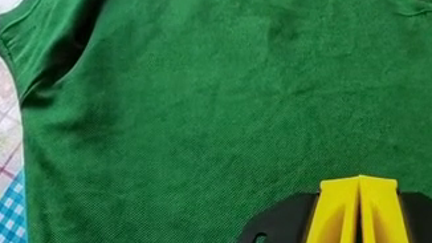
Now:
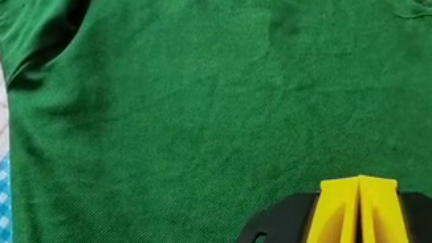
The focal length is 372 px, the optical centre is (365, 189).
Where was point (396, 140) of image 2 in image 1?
[397, 138]
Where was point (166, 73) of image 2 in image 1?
[169, 85]
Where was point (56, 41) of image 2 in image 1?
[64, 60]
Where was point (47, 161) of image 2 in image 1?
[58, 173]
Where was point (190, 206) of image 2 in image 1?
[192, 211]
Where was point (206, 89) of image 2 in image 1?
[207, 98]
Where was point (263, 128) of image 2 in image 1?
[262, 133]
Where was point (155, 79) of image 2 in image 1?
[159, 90]
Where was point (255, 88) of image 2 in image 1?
[254, 94]
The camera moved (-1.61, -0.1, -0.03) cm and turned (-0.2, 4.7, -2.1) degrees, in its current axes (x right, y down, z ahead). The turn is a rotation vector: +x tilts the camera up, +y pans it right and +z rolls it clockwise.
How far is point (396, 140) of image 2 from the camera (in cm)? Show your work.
Same point in image 1: (397, 138)
Lens distortion: small
Without the rotation = (397, 138) rotated by (0.2, -4.7, 2.1) degrees = (368, 138)
Parallax in x = 368 − 396 = -28 px
Pixels from centre = 368 − 365 = 3 px
Depth = (focal length × move right − pixels from centre × move ahead) / parallax = (372 × (-1.61) − 3 × (-0.03)) / (-28) = (-598.92 − (-0.09)) / (-28) = -598.83 / (-28) = 21.4 cm
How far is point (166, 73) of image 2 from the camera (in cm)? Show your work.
Same point in image 1: (169, 85)
Lens distortion: too large to triangulate
Estimated depth ≈ 18.4 cm
